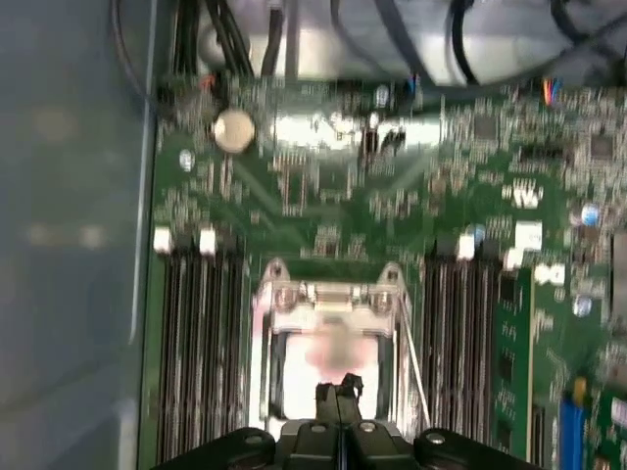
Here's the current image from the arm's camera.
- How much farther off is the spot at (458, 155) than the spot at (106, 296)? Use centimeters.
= 3.3
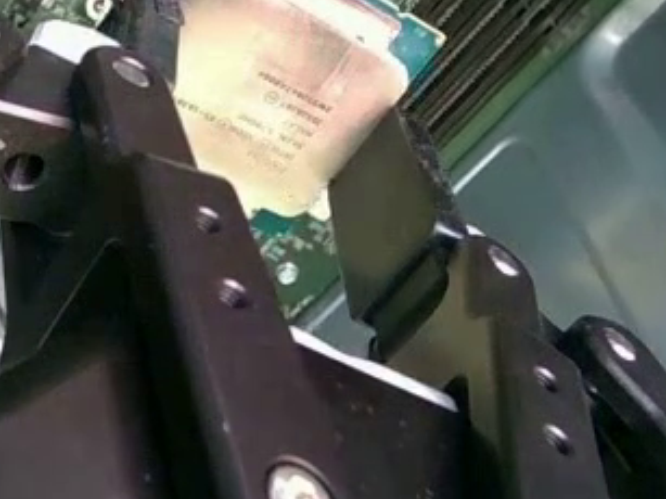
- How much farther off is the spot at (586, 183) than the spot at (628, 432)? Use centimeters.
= 11.8
